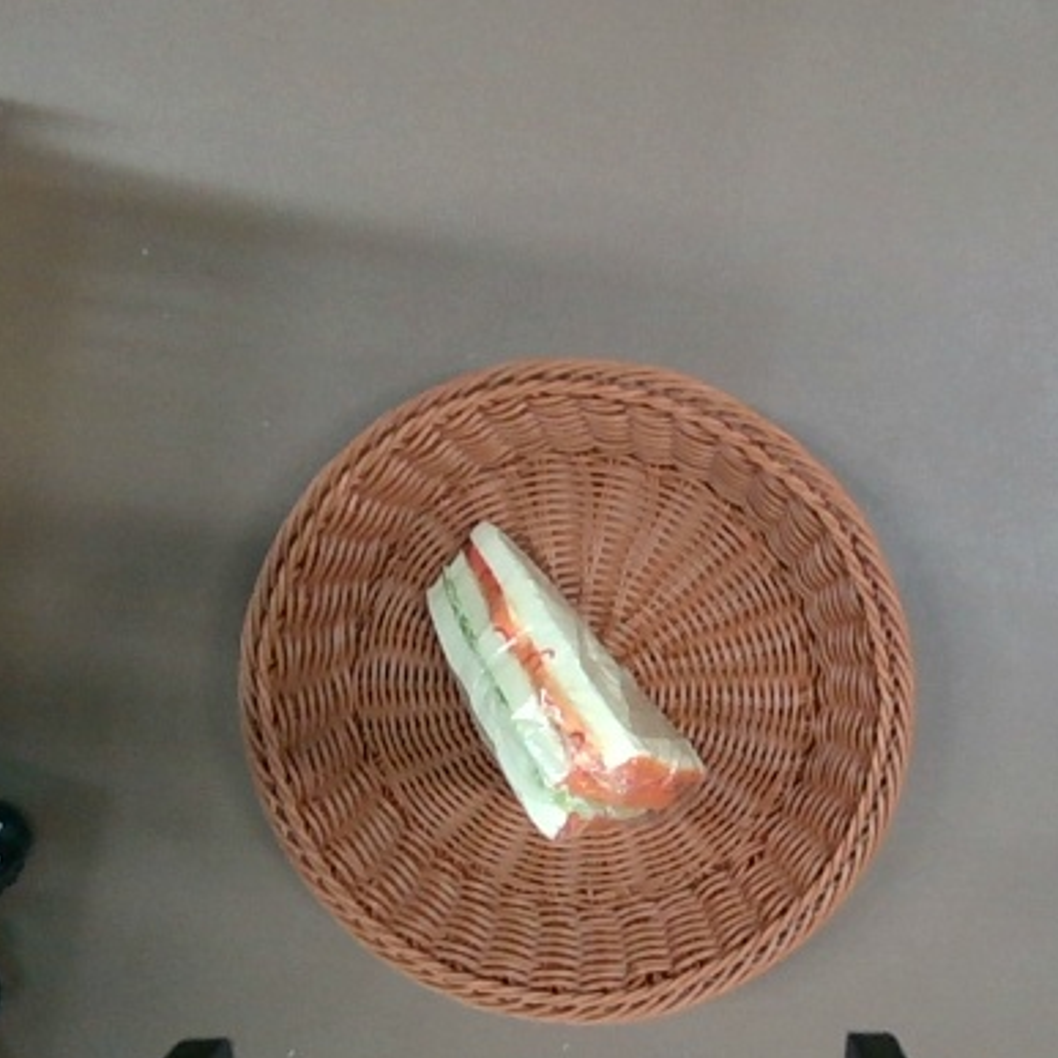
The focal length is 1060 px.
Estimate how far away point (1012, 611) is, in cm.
51.1
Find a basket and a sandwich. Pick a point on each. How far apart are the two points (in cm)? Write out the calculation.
Basket: at (411, 859), depth ≈ 50.6 cm
Sandwich: at (550, 682), depth ≈ 41.1 cm
Difference in the image plane ≈ 12.0 cm
Depth difference = 50.6 − 41.1 = 9.5 cm
Total distance = √(difference in the image plane² + depth difference²) = √(12.0² + 9.5²) = 15.3 cm
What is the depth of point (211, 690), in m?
0.517
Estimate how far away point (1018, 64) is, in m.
0.481
